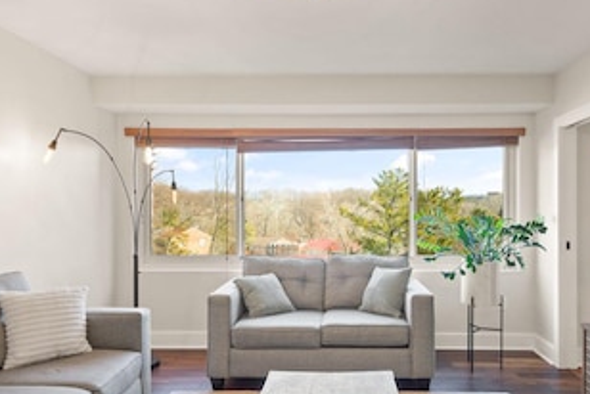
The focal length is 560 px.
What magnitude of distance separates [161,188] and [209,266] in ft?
2.89

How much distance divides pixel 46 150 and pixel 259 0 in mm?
2026

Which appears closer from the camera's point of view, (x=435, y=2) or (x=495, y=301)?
(x=435, y=2)

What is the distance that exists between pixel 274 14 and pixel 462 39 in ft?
4.30

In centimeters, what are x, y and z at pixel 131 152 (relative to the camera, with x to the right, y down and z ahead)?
(-152, -41, 542)

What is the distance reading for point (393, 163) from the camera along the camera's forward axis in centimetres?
527

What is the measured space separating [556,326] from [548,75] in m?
2.12

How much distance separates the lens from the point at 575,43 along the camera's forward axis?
379cm

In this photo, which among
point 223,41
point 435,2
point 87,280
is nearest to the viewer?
point 435,2

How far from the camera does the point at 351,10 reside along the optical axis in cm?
329

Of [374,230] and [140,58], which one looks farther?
[374,230]

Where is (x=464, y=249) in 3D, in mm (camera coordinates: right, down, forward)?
(1563, 487, 4963)

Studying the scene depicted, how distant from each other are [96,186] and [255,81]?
170cm

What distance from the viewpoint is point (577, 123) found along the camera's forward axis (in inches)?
166

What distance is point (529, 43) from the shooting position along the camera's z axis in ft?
12.5

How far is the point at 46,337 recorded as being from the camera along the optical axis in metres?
3.17

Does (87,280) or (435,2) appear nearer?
(435,2)

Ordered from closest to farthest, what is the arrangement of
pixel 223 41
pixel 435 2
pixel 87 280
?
pixel 435 2 < pixel 223 41 < pixel 87 280

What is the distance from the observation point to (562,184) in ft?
14.5

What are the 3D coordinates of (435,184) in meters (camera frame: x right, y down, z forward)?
(1.35, -0.11, 5.21)

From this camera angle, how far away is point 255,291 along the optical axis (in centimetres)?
436

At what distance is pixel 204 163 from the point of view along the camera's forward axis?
17.8 ft

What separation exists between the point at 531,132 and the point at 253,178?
2646 mm
